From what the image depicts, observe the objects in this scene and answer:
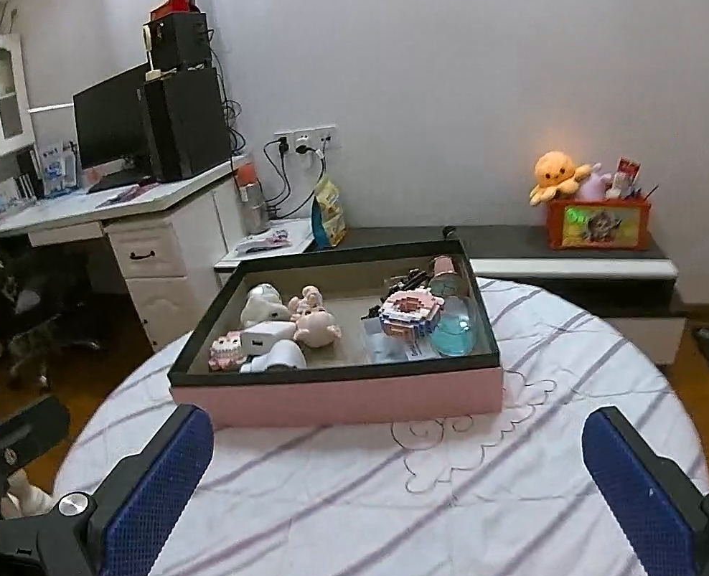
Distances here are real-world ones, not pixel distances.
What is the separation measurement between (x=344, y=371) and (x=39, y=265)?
196.5cm

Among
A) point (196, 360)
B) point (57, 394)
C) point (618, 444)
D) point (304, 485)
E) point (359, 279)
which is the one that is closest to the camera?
point (618, 444)

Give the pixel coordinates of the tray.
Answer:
(331, 400)

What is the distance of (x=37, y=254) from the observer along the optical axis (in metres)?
1.642

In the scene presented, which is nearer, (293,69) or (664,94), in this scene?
(664,94)

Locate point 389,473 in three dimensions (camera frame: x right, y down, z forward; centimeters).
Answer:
(2.3, 13.5, 30.2)

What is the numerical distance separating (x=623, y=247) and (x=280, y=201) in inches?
49.27

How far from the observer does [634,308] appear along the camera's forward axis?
1112mm

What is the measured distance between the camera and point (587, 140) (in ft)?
4.170

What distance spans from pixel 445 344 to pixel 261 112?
143.5 cm

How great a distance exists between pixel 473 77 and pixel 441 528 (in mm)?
1379

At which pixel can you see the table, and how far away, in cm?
(404, 546), 24.5 cm

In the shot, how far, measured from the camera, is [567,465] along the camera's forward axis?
0.271m

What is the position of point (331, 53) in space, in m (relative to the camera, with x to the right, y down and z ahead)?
(-0.092, -0.808, 1.377)

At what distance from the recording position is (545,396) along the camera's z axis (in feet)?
1.109

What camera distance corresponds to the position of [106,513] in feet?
0.215

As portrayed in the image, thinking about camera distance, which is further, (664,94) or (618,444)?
(664,94)

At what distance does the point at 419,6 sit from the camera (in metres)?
1.223

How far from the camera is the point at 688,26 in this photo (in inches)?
37.65
